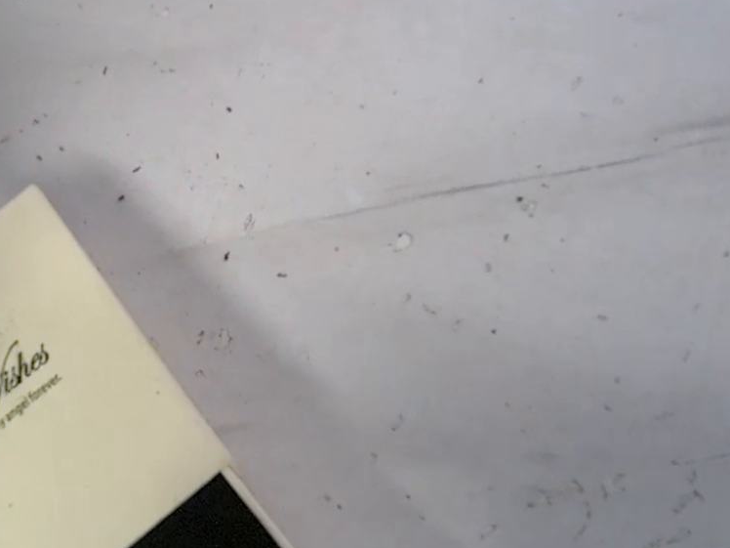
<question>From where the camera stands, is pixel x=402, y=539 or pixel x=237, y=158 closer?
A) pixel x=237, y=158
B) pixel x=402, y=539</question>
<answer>B</answer>
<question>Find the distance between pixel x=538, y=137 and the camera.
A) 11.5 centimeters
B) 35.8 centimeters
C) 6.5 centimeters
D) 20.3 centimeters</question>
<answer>D</answer>
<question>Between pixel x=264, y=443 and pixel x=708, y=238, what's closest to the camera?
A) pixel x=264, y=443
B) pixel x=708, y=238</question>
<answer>A</answer>
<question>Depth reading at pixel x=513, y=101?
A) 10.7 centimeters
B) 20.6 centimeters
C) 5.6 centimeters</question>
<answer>B</answer>
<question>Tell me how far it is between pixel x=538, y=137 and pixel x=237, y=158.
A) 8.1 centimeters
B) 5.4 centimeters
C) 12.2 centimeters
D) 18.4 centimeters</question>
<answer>A</answer>
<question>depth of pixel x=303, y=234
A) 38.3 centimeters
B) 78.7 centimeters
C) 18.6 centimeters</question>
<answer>C</answer>
